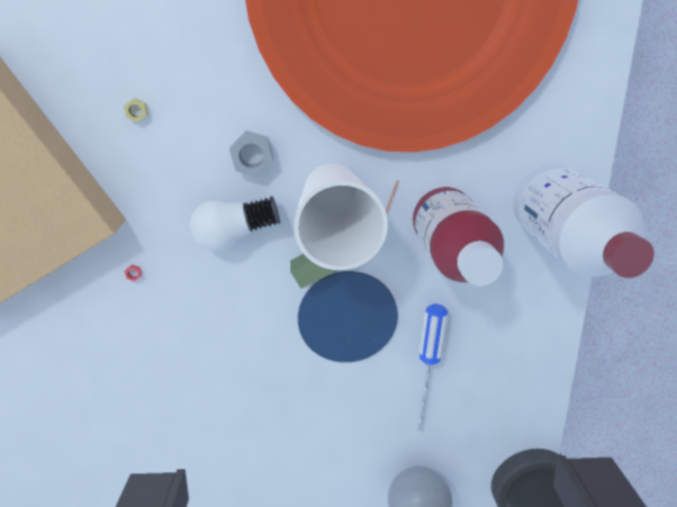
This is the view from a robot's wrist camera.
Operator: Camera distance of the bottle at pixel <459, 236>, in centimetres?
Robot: 44.5 centimetres
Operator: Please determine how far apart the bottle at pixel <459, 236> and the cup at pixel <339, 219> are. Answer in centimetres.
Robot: 11.4 centimetres
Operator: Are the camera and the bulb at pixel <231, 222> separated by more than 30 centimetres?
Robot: Yes
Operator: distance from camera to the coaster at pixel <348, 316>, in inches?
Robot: 22.2 inches
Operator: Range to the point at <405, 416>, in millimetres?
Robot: 615 millimetres
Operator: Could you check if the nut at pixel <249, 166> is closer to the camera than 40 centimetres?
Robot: No
